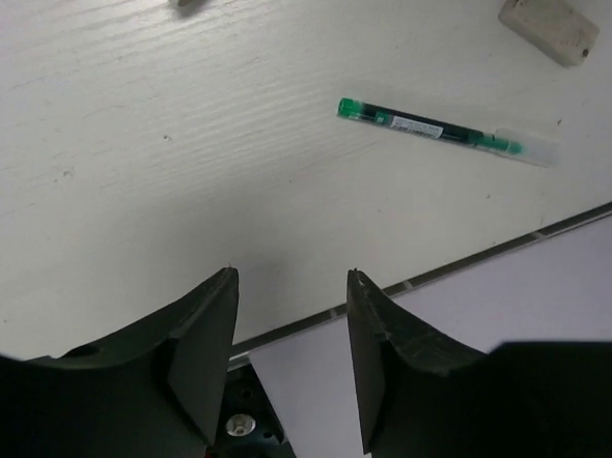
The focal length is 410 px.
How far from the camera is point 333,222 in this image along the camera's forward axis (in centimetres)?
24.3

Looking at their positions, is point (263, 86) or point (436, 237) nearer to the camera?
point (263, 86)

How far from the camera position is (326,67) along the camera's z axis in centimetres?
21.1

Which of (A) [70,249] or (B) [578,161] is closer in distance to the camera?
(A) [70,249]

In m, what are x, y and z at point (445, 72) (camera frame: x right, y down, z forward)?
(0.077, -0.086, 0.223)

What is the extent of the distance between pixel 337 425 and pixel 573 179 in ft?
0.773

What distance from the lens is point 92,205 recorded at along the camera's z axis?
215 mm

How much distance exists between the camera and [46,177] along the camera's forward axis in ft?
0.677

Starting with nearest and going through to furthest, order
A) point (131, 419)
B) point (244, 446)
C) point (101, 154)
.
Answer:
point (131, 419), point (101, 154), point (244, 446)

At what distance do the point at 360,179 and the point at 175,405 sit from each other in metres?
0.178

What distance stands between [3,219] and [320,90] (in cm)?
17.8

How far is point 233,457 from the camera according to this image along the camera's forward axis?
288 mm

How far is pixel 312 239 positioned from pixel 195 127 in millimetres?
91

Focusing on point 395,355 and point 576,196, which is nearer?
point 395,355

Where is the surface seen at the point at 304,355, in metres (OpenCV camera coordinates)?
(-0.001, 0.085, 0.271)

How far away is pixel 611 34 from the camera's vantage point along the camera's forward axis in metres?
0.232

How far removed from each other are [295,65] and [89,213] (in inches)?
5.27

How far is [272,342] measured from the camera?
0.866ft

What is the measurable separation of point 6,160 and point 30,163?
1.1 centimetres

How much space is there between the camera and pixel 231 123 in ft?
0.699

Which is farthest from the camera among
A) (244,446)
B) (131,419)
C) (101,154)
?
(244,446)

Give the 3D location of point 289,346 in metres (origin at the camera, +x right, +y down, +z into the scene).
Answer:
(-0.010, 0.077, 0.266)

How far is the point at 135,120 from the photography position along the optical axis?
0.204m
